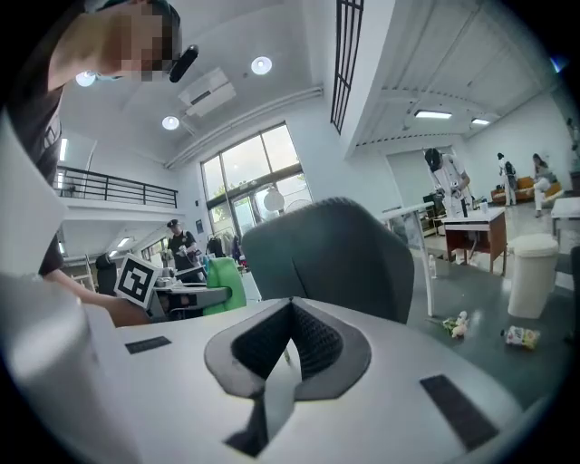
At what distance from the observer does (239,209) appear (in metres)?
4.148

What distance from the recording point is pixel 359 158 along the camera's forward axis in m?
3.297

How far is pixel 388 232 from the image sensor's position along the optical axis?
0.685ft

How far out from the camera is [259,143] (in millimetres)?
3993

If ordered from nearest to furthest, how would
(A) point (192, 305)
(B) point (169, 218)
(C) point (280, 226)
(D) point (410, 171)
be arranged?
(A) point (192, 305), (C) point (280, 226), (D) point (410, 171), (B) point (169, 218)

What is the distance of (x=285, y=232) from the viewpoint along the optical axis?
0.268 metres

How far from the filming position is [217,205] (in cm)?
425.7

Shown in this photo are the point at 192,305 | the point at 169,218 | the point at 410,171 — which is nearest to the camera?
the point at 192,305

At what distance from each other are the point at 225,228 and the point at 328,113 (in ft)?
15.864

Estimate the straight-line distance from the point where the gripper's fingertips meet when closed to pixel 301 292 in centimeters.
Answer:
20.7

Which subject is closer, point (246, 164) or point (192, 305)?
point (192, 305)

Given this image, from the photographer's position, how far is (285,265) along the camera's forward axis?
0.290 m

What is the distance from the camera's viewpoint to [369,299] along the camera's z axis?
227 millimetres

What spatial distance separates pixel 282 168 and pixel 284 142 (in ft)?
2.899

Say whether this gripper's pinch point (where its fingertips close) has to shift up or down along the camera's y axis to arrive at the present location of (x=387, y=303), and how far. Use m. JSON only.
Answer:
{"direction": "down", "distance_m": 0.085}

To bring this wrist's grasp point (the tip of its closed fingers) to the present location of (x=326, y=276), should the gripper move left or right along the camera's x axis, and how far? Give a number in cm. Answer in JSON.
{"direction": "right", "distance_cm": 7.5}

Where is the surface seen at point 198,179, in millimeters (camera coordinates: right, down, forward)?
(-3272, -1798, 4102)

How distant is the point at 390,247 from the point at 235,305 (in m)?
0.299

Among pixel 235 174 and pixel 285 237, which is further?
pixel 235 174

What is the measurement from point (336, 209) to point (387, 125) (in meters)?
3.912

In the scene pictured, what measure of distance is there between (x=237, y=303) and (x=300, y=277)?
0.444ft

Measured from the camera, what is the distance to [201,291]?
0.627ft

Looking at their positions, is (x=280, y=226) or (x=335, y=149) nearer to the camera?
(x=280, y=226)

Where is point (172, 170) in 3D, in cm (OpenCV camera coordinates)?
(-458.1, -233.0, 405.6)

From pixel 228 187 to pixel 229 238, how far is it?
1.737m

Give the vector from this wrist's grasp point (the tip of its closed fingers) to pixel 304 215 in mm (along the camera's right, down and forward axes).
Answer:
(29, -81, 135)

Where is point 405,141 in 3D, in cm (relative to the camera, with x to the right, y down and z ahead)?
(347.7, -273.2, 302.0)
